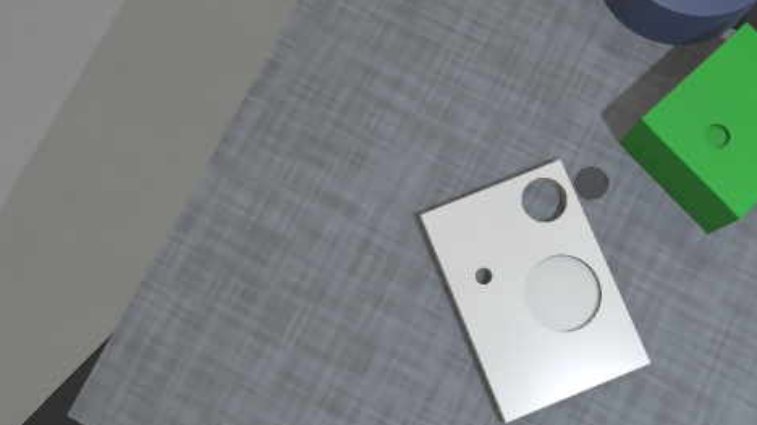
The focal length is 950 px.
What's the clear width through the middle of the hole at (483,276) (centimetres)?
1.0
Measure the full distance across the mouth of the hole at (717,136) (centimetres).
1.4
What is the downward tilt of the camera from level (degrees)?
80
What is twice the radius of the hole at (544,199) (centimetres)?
2.7
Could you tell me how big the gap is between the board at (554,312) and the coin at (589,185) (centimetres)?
0.4
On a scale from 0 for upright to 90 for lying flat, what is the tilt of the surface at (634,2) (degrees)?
0
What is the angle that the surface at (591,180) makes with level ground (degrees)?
0
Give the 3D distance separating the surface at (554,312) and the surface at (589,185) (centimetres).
8.0
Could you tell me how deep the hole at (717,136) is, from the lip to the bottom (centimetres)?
0.4
